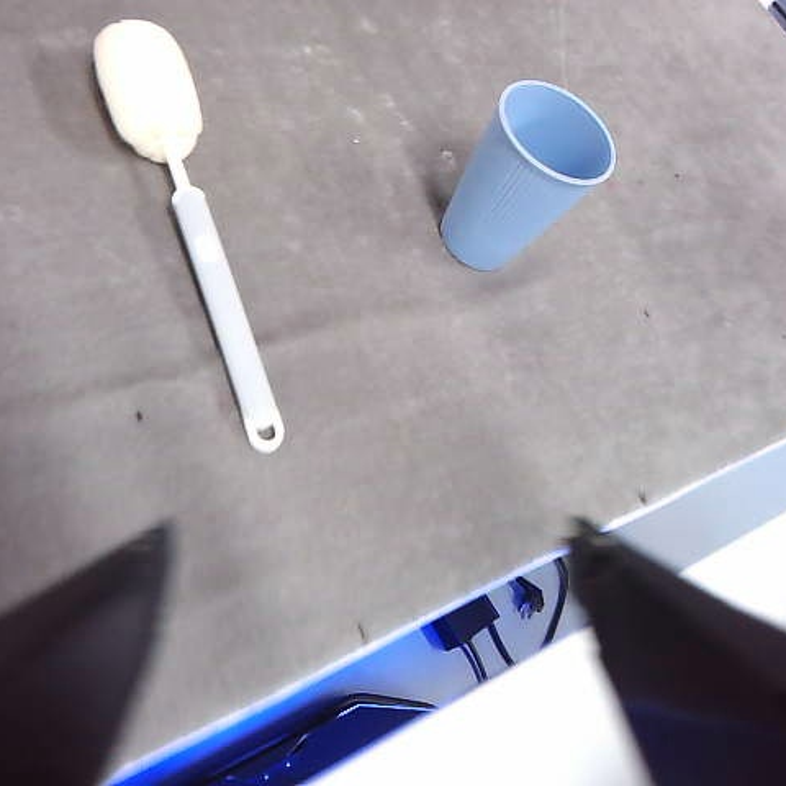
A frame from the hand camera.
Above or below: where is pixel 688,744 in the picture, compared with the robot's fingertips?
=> In the picture, pixel 688,744 is below the robot's fingertips.
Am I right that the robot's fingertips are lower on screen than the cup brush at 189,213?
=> Yes.
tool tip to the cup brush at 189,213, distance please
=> I'd put it at 0.344 m.
